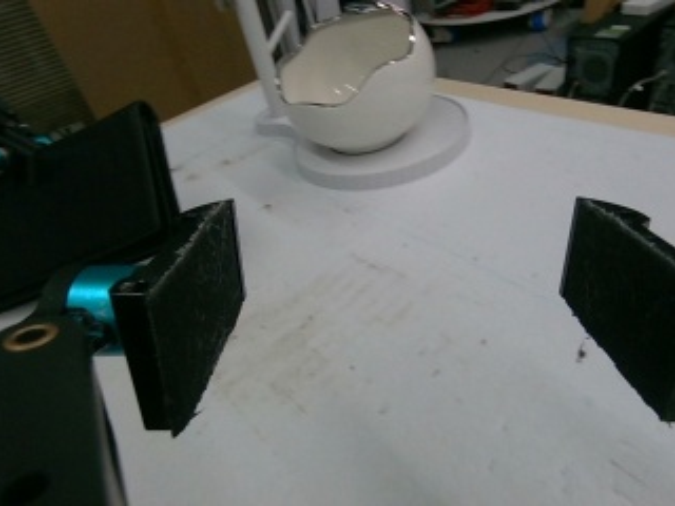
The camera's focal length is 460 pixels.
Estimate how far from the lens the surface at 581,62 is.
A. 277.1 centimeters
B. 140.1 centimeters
B
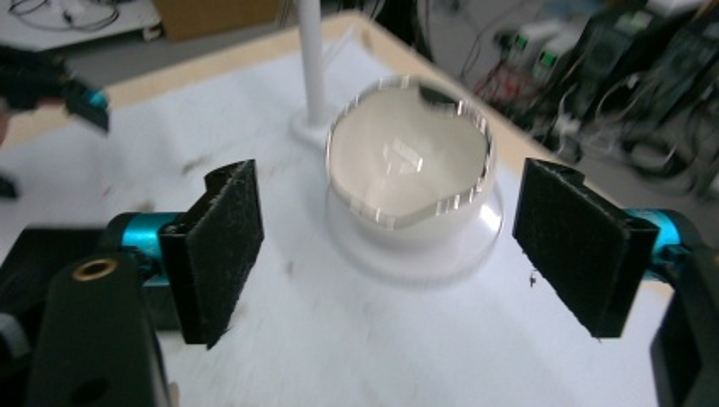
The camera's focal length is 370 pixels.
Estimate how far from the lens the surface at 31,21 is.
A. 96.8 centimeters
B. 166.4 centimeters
B
